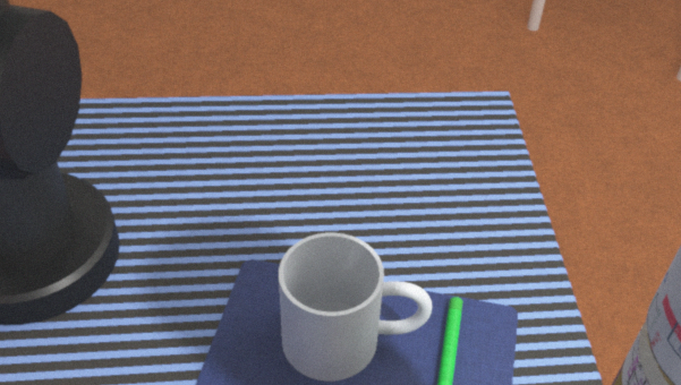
* **measured depth of the pen at (447, 366) (mm):** 587
* **the point at (322, 271) depth (mm):** 604
* **sensor-to-point at (103, 147) distance (mm):** 752
* **camera range to the mug at (338, 287) (mm):** 618
* **the point at (175, 165) depth from viewpoint (mm):** 738
* **measured depth of the point at (328, 349) (mm):** 558
* **farther item, the point at (121, 222) vs the point at (35, 229):** point at (121, 222)
* **distance between the pen at (447, 366) and the mug at (338, 287) (mm):** 101
